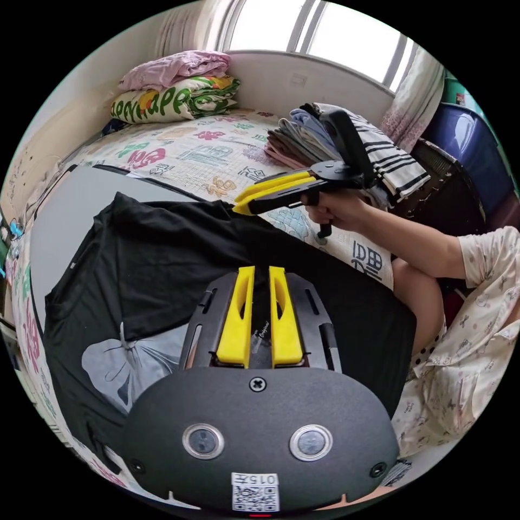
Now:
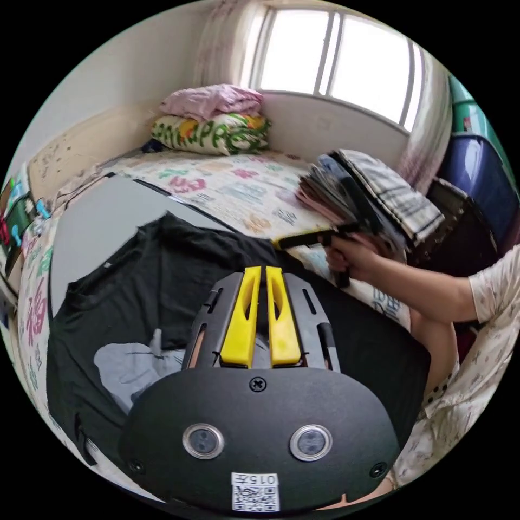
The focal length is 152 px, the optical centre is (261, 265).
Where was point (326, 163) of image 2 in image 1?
[298, 116]
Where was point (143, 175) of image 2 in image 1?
[103, 158]
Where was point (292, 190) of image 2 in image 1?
[262, 146]
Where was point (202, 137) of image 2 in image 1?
[163, 105]
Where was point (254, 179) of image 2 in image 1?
[220, 140]
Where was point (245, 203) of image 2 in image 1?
[206, 166]
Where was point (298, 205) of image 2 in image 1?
[267, 162]
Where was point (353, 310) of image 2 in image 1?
[331, 275]
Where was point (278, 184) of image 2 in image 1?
[246, 142]
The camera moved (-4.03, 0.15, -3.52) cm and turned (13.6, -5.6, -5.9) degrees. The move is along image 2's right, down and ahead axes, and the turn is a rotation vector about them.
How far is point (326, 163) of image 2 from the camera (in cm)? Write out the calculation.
In image 1: (298, 116)
Lens distortion: too large to triangulate
Depth ~ 46.5 cm
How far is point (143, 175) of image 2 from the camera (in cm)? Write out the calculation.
In image 1: (103, 158)
Lens distortion: too large to triangulate
Depth ~ 63.2 cm
